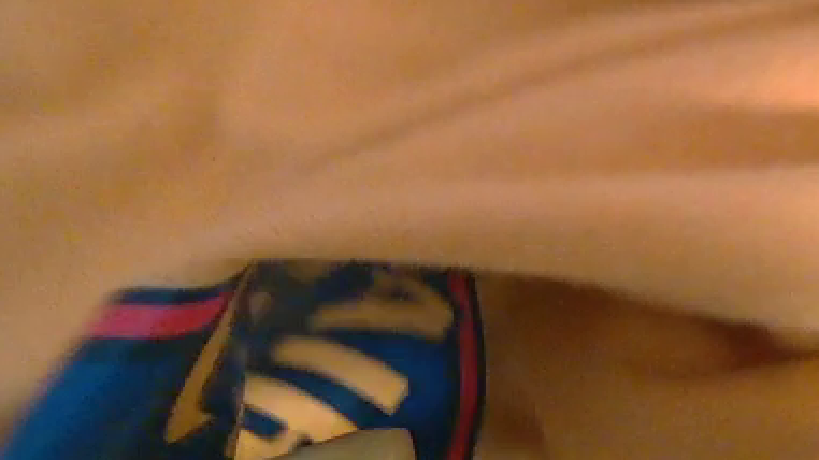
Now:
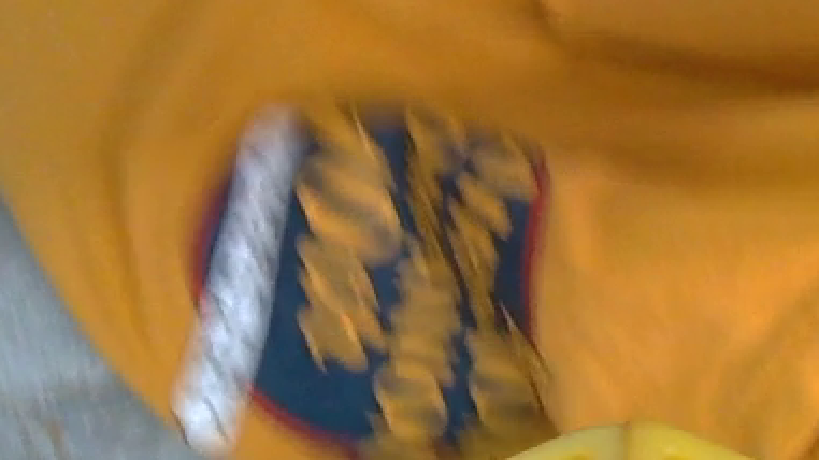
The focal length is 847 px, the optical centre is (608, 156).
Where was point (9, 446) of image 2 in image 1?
out of view
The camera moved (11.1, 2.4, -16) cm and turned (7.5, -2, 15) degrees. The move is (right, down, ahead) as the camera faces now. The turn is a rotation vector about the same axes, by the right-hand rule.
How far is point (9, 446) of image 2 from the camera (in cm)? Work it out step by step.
Match in image 1: out of view, so can't triangulate
Depth by eye ≈ 26.9 cm
